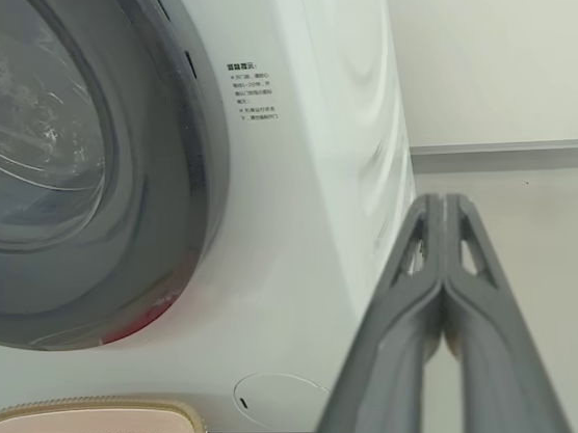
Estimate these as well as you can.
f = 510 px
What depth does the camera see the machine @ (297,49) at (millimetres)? The machine @ (297,49) sits about 335 millimetres away.
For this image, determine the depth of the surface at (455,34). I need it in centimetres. 79.0 centimetres or so.
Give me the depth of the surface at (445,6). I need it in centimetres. Looks like 76.7 centimetres.
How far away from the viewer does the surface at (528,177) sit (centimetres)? About 91.1 centimetres from the camera.
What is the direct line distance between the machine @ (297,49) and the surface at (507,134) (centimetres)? Straight line: 66.6 centimetres.
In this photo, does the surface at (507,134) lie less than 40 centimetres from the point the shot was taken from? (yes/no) No.
